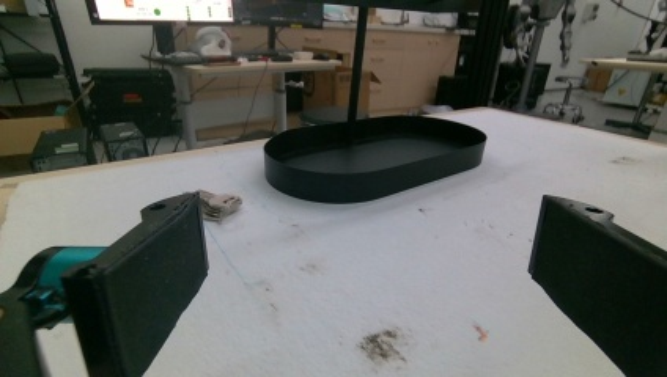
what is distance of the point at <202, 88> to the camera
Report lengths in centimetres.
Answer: Roughly 188 centimeters.
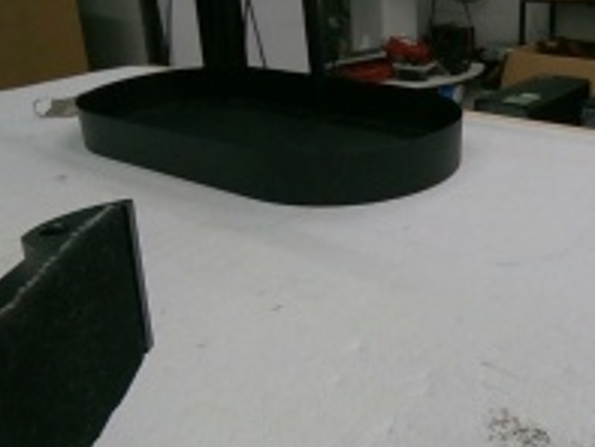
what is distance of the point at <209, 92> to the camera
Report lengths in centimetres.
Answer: Roughly 57 centimeters.
